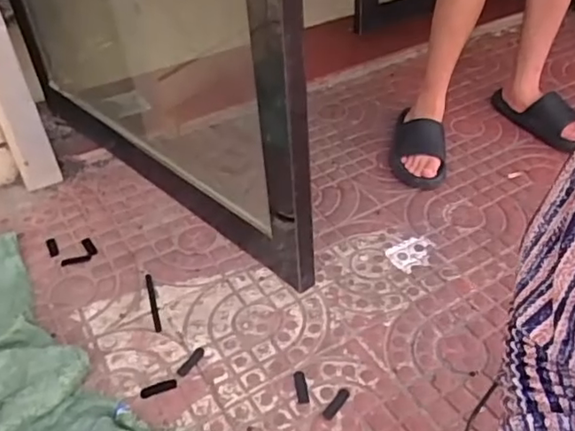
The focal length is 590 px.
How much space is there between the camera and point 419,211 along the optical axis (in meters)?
1.27

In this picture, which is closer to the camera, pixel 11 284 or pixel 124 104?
pixel 11 284

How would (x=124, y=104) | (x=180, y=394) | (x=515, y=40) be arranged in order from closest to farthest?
(x=180, y=394) < (x=124, y=104) < (x=515, y=40)

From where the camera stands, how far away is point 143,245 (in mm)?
1205

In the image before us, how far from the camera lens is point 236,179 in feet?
4.51

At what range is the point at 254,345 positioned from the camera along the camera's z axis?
1.00 m

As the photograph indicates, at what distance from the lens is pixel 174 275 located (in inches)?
44.68

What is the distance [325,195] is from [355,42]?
0.78 metres

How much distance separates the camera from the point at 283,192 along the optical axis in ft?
3.84

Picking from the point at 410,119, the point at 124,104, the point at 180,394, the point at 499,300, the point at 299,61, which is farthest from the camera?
the point at 124,104

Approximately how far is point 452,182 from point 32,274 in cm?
91.2

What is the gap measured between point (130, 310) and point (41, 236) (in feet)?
1.03

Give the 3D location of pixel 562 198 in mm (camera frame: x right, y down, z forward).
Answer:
(135, -8, 278)

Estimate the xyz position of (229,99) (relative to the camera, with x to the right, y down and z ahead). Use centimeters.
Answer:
(-18.1, -36.4, 184.7)

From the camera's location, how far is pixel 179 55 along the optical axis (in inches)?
66.88

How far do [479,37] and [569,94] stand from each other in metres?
0.43

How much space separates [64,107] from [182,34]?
37.5 centimetres

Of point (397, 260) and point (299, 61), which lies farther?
point (397, 260)

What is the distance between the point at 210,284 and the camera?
111.0 centimetres

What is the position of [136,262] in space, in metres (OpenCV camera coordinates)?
(-0.291, 0.091, 1.164)

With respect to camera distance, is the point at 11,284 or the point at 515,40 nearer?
the point at 11,284

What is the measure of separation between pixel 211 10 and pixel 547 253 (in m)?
1.49

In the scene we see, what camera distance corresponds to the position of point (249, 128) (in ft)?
4.90
